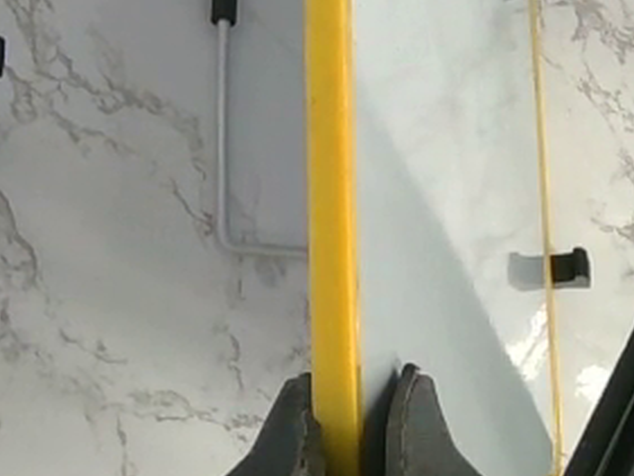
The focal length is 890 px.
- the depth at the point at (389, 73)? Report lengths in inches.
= 6.6
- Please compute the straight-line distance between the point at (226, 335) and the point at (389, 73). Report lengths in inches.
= 7.2
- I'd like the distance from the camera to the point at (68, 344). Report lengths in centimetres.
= 30.3
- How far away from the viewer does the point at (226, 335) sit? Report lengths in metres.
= 0.331
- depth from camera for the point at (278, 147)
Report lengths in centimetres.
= 35.6
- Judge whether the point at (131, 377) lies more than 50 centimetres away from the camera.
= no
